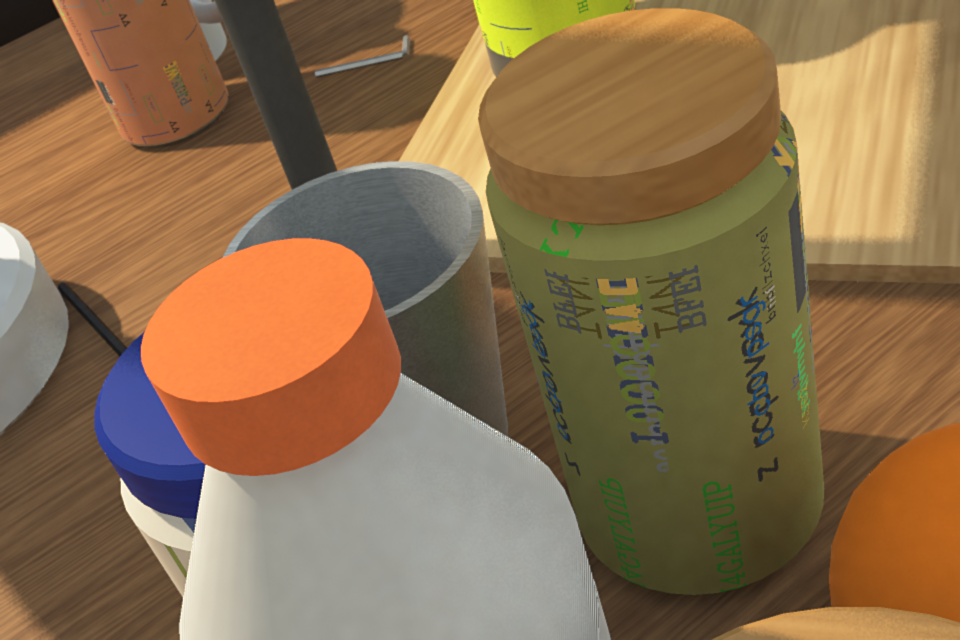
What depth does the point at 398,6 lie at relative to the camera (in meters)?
0.606

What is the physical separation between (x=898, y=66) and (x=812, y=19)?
52 mm

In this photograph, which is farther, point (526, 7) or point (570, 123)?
point (526, 7)

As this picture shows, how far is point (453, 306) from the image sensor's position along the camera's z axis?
0.307 metres

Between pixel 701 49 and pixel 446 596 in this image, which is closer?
pixel 446 596

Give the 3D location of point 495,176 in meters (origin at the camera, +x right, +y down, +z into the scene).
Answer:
(0.003, -0.029, 0.250)

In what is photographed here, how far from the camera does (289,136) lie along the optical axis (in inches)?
15.89

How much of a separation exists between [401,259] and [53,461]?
14.3 centimetres

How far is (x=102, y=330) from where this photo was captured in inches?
17.78

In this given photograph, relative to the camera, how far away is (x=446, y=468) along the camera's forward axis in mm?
163

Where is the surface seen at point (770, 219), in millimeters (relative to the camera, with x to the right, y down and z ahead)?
(57, -20, 241)

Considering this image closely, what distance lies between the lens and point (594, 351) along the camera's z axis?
0.837ft

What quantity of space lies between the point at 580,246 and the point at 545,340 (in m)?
0.033

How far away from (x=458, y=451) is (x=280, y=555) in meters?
0.028

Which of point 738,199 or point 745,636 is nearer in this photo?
point 745,636

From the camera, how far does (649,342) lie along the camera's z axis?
0.816ft

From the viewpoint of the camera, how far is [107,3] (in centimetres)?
50.4
